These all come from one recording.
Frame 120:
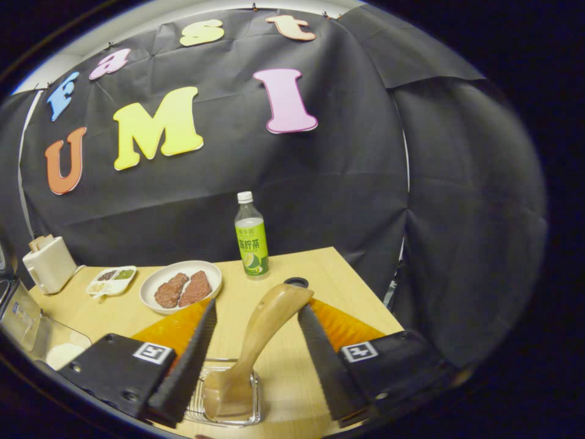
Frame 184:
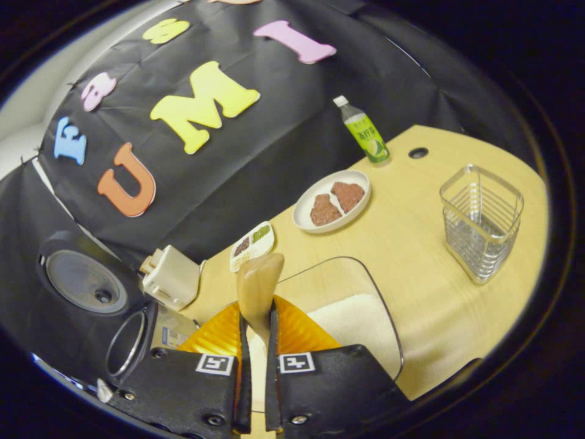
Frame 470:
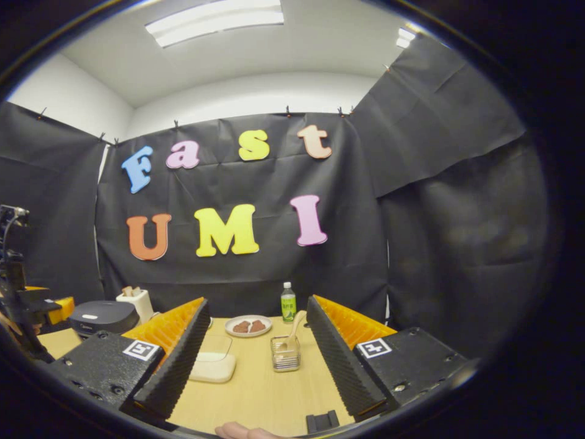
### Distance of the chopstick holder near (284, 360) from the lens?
36.1 cm

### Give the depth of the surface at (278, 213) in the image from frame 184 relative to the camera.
72.5 cm

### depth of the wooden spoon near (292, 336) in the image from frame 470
41.9 cm

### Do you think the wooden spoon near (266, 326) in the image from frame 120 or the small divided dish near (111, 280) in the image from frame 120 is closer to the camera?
the wooden spoon

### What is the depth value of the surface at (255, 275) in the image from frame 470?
94.1 cm

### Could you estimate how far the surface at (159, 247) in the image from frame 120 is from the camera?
55.1 cm

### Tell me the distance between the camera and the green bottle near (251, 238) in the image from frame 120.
37.0 cm

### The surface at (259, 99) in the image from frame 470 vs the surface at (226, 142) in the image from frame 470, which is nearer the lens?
the surface at (226, 142) in the image from frame 470

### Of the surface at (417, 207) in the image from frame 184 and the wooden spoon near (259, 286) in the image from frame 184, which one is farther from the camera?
the surface at (417, 207) in the image from frame 184

